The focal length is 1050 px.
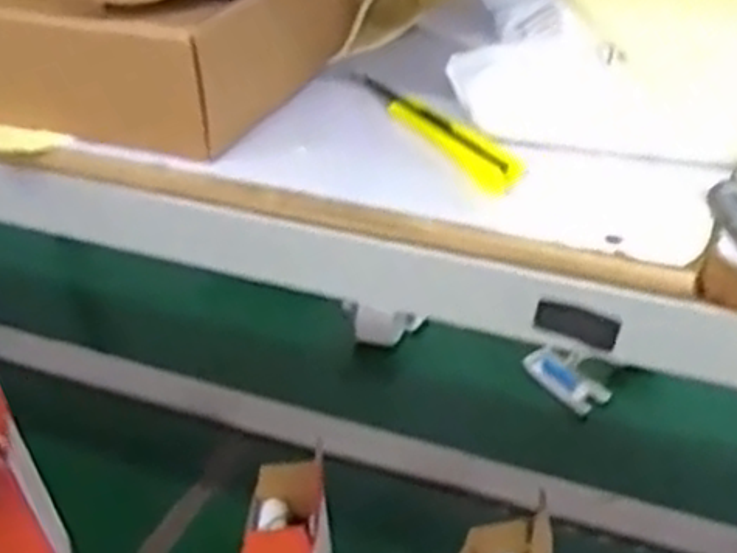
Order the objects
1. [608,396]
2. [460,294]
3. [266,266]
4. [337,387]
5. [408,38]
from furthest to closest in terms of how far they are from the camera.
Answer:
[337,387] → [608,396] → [408,38] → [266,266] → [460,294]

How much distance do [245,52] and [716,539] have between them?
2.416 ft

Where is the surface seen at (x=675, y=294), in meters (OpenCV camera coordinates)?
(0.134, 0.008, 0.449)

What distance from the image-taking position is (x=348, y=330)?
1352mm

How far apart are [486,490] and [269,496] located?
28.9 centimetres

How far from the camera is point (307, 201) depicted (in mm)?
516

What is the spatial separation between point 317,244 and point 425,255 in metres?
0.06

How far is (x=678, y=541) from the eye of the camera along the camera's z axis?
1.04 meters

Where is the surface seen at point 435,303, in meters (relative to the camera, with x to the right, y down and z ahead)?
(0.034, 0.013, 0.516)

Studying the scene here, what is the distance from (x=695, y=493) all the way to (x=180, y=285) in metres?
0.72

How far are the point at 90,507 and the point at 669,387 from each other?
64.4cm

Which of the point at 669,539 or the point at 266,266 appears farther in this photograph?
the point at 669,539

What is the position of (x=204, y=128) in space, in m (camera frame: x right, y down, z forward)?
(-0.086, -0.079, 0.564)

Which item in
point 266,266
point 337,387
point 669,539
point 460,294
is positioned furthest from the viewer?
point 337,387

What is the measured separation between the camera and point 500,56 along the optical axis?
1.810 feet

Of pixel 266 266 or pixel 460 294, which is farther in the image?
pixel 266 266

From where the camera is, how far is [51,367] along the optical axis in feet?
4.25

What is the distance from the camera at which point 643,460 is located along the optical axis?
117.7 centimetres

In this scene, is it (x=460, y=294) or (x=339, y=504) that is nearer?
(x=460, y=294)

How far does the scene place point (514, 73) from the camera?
1.808 feet

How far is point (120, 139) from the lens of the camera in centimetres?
56.7

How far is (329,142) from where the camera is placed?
1.844ft

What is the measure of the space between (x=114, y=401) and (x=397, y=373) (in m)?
0.34
